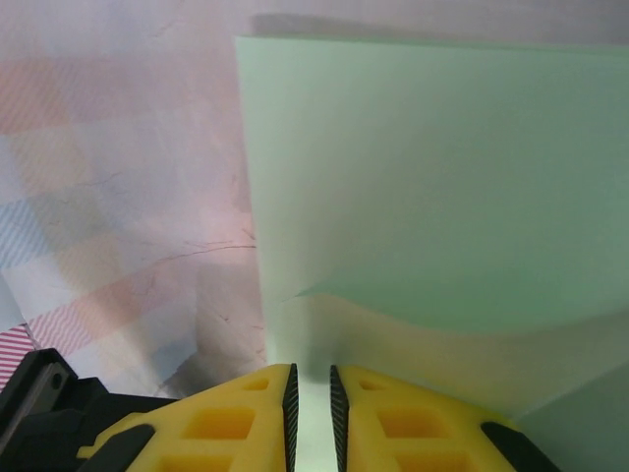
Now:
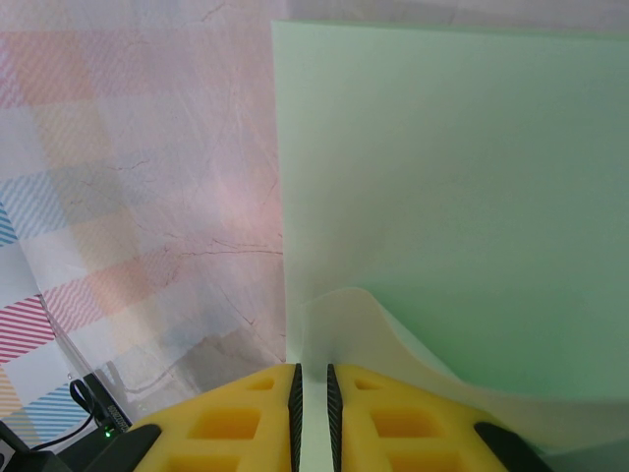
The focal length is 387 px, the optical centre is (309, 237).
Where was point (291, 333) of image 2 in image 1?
[265, 328]
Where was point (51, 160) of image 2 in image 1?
[29, 186]
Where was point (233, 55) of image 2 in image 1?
[189, 72]
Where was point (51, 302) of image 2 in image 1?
[37, 330]
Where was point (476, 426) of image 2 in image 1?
on the gripper
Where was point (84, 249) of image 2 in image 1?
[67, 271]
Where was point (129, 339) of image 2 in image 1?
[117, 358]
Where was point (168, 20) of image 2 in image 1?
[130, 44]
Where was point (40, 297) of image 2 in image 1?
[26, 326]
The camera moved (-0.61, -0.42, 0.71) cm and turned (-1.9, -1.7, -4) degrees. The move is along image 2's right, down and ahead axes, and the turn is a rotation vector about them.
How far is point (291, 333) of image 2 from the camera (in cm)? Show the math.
Match in image 1: (265, 328)
Lens distortion: small
With the camera's turn undone = (265, 328) rotated by (1.9, 1.7, 4) degrees = (271, 311)
Shift in y = 311 - 333 = -22 px
Pixels from centre = 311 - 237 = 74 px
Depth = (focal length * move down - pixels from centre * move ahead) / shift = (387 * (-0.42) - 74 * 0.71) / (-22) = (-162.54 - 52.54) / (-22) = -215.08 / (-22) = 9.8 cm
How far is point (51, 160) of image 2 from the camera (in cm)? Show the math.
Match in image 1: (29, 186)
Lens distortion: small
With the camera's turn undone = (29, 186) rotated by (1.9, 1.7, 4) degrees = (49, 155)
Shift in y = 155 - 160 = -5 px, too small to triangulate
Depth ≈ 21.8 cm
